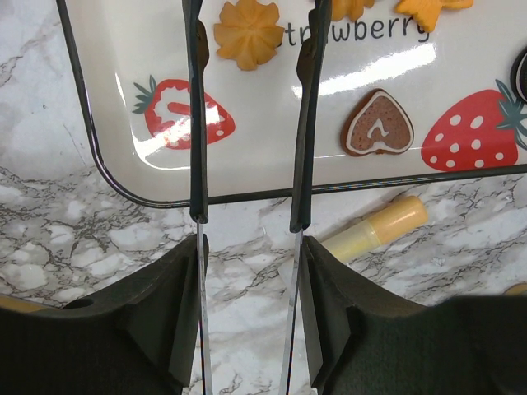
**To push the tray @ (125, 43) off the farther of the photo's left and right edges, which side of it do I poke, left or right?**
left

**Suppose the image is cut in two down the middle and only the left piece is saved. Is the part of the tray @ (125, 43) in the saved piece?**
yes

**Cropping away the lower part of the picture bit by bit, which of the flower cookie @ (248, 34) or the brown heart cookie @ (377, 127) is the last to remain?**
the flower cookie

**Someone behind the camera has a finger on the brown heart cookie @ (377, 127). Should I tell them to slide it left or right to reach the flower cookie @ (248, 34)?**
left

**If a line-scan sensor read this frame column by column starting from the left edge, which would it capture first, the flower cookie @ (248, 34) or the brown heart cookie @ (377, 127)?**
the flower cookie

